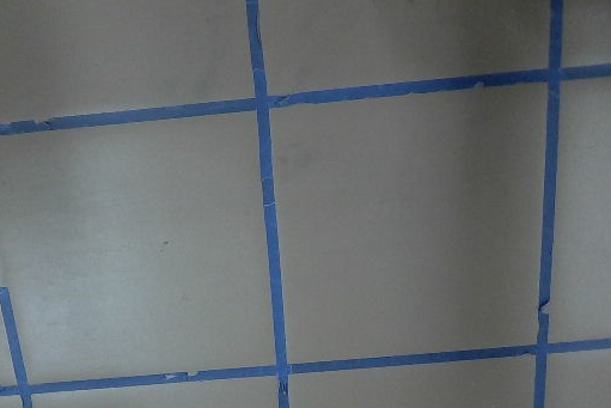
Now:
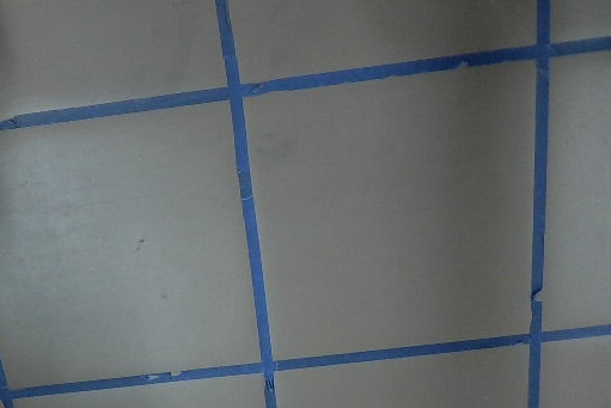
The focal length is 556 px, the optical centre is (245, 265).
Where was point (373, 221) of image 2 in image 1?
[389, 231]
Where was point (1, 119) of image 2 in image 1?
[37, 121]
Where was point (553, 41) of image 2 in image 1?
[563, 65]
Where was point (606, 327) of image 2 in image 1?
[610, 340]
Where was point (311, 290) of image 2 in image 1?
[327, 295]
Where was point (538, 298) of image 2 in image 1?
[545, 310]
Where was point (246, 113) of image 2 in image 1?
[272, 123]
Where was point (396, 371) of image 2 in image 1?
[406, 378]
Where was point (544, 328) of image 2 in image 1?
[550, 340]
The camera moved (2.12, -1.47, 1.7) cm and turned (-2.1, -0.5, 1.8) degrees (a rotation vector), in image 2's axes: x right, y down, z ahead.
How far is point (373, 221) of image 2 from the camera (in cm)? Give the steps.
Same point in image 1: (389, 231)
Lens distortion: small
Without the rotation = (389, 231) rotated by (2.1, 0.5, -1.8) degrees = (393, 206)
Shift in x = 393 - 373 = 20 px
Pixels from centre = 393 - 245 = 148 px
Depth = (focal length * move right - pixels from centre * move ahead) / shift = (556 * 2.12 - 148 * 1.7) / 20 = (1178.72 - 251.6) / 20 = 927.12 / 20 = 46.4 cm
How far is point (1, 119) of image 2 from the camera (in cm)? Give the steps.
Same point in image 1: (37, 121)
Lens distortion: small
Without the rotation = (37, 121) rotated by (2.1, 0.5, -1.8) degrees = (36, 106)
Shift in x = 36 - 1 = 35 px
Pixels from centre = 36 - 245 = -209 px
Depth = (focal length * move right - pixels from centre * move ahead) / shift = (556 * 2.12 - (-209) * 1.7) / 35 = (1178.72 - (-355.3)) / 35 = 1534.02 / 35 = 43.8 cm
